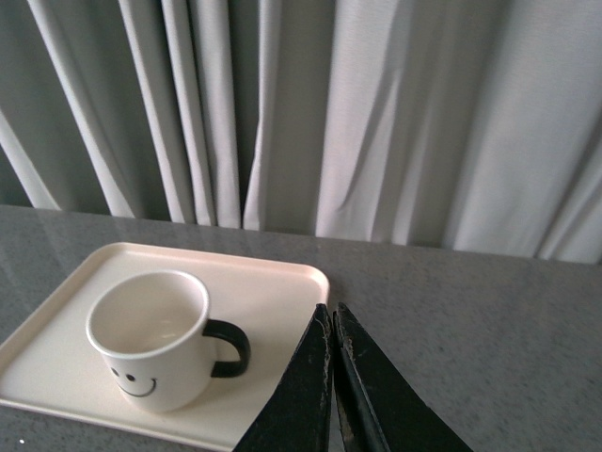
- What distance is the spot at pixel <226, 266> from the camera at? Answer in millimetres. Answer in JSON.
- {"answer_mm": 478}
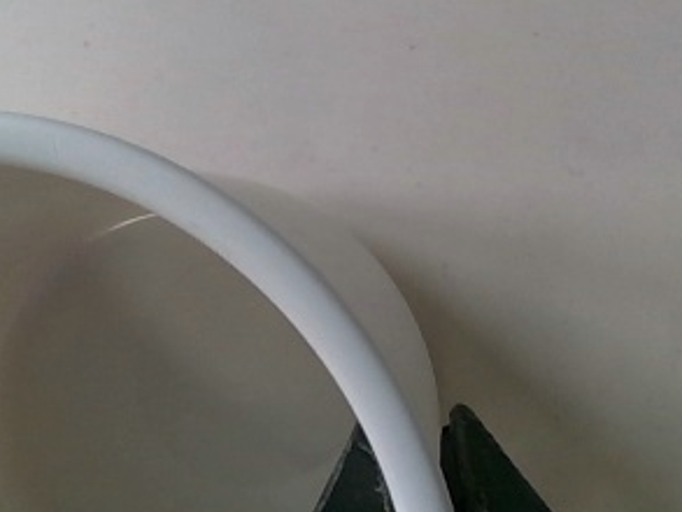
- What distance is the spot at pixel <471, 210> from the camera at? Answer in millimetres. Answer in JSON.
- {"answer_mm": 168}
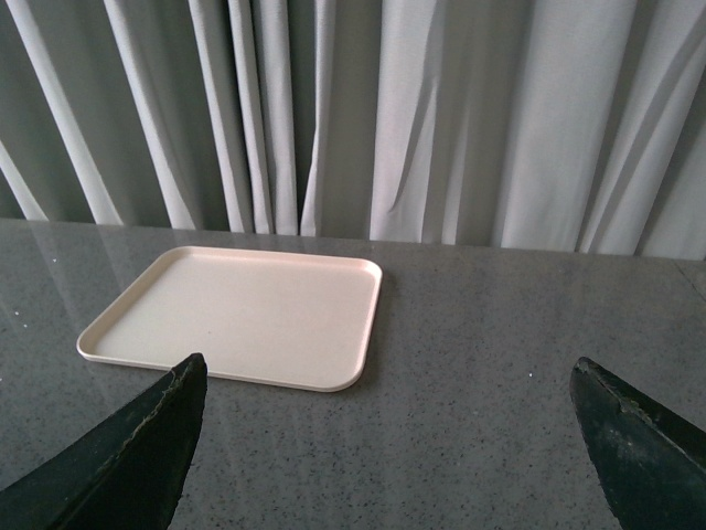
- What distance is the spot at pixel <340, 318> from the camera at? Answer in millimetres. Answer in JSON.
- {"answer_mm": 500}
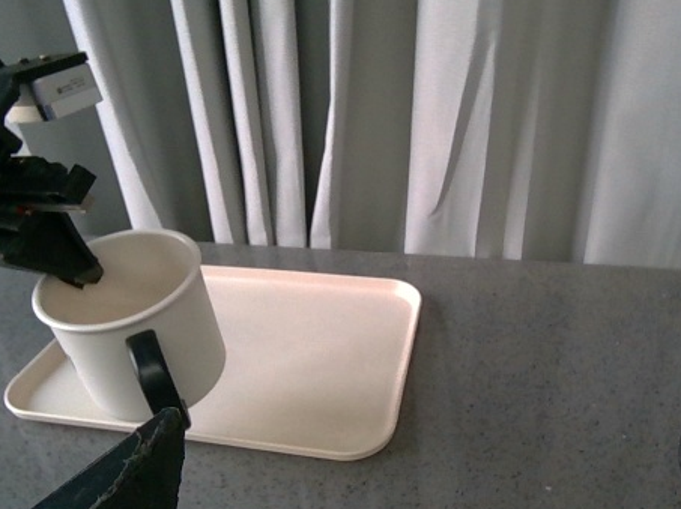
- What distance is the spot at pixel <280, 219> from the camera at? Answer in millimetres. Answer in JSON.
- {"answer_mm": 671}
